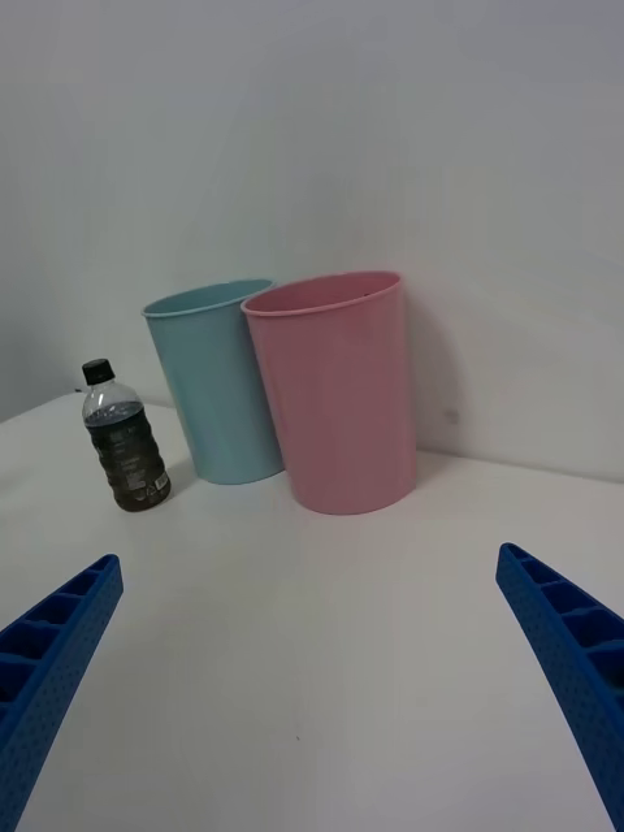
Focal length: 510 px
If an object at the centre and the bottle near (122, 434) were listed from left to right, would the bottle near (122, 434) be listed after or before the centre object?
before
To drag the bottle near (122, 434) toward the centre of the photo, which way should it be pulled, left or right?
right
